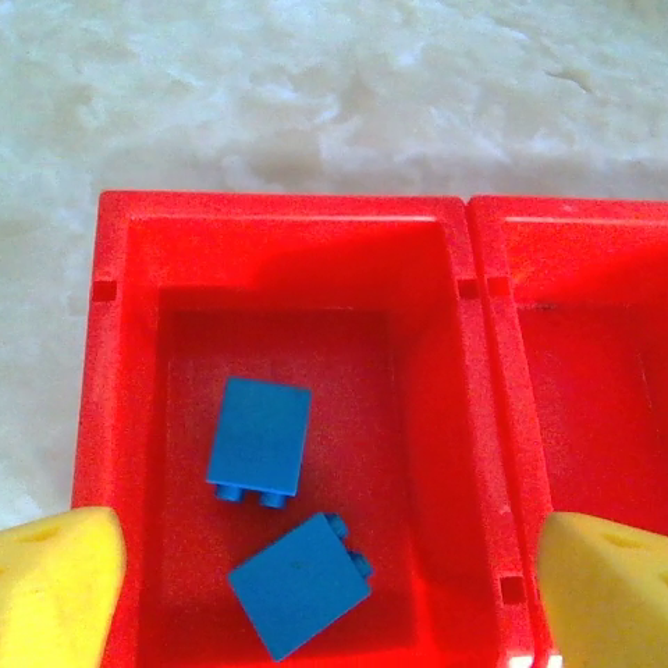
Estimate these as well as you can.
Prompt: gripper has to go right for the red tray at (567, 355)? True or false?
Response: true

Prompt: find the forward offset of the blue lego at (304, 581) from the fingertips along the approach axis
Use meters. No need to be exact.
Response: approx. 0.06m

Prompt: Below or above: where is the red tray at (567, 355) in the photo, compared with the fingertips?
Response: above

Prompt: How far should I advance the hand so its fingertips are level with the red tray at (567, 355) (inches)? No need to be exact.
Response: approx. 6in

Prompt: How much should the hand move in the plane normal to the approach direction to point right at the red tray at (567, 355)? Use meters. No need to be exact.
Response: right by 0.11m / down by 0.05m

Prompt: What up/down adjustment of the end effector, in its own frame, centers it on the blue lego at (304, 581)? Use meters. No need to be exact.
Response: down by 0.08m

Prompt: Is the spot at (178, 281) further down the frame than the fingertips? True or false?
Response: false

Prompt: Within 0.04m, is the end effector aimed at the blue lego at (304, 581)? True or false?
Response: false

